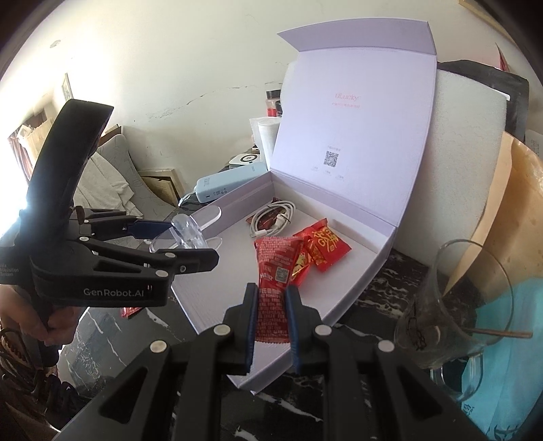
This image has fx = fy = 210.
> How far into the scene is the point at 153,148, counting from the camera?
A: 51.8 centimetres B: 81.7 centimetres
B: 81.7 centimetres
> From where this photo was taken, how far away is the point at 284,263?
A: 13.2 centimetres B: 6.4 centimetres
A: 13.2 centimetres
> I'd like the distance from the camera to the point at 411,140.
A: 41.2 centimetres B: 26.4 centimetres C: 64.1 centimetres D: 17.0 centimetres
D: 17.0 centimetres
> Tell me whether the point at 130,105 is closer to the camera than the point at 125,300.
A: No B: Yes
A: No
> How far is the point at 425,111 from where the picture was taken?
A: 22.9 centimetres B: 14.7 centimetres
B: 14.7 centimetres
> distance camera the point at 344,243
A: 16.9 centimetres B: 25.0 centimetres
B: 25.0 centimetres
